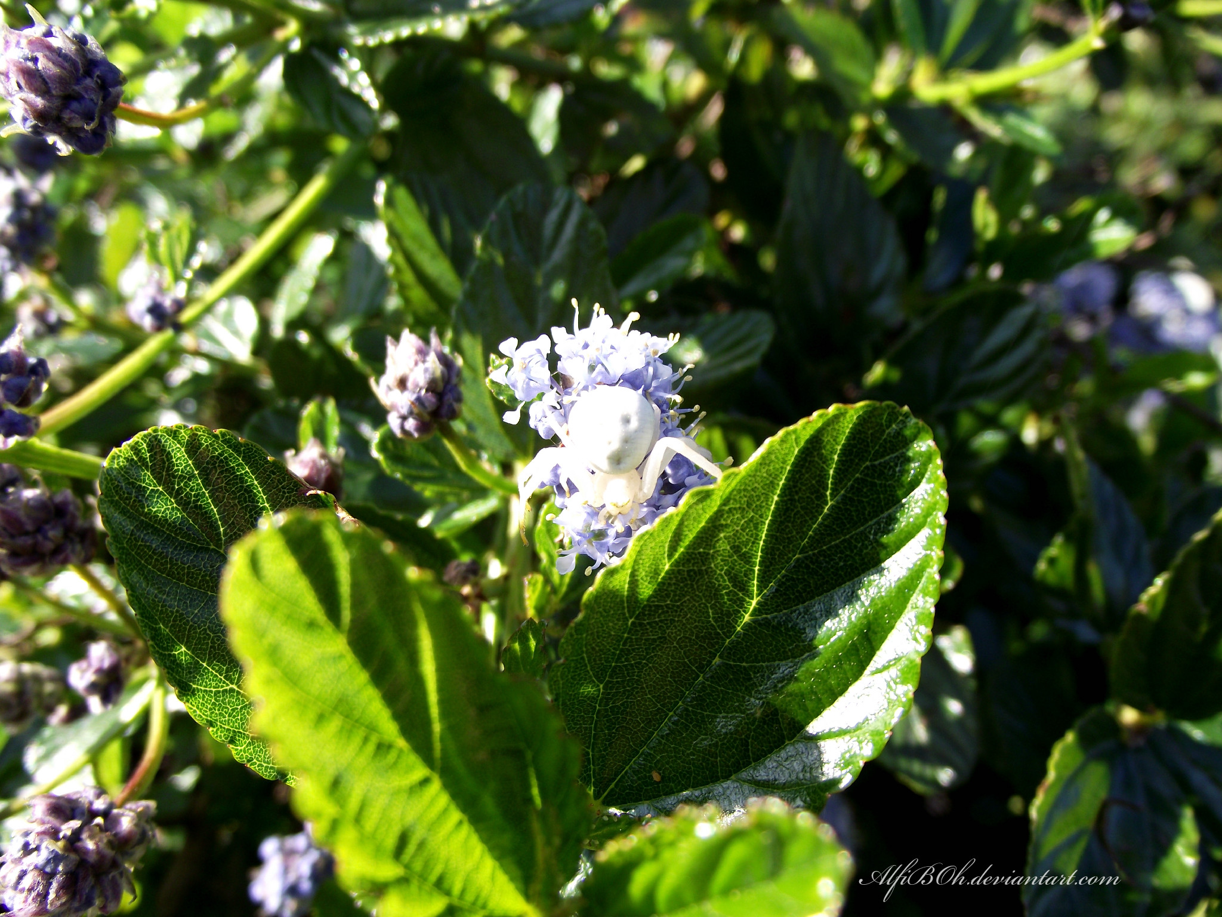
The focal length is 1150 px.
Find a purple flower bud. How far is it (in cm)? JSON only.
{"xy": [418, 385], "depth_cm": 11.3}
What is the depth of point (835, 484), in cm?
9.8
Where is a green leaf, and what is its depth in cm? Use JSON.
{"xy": [764, 622], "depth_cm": 9.8}
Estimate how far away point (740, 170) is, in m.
0.182
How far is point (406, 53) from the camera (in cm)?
15.6
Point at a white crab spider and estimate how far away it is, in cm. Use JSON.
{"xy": [614, 451], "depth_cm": 10.0}
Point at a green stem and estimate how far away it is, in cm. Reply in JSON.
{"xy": [203, 302], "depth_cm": 14.6}
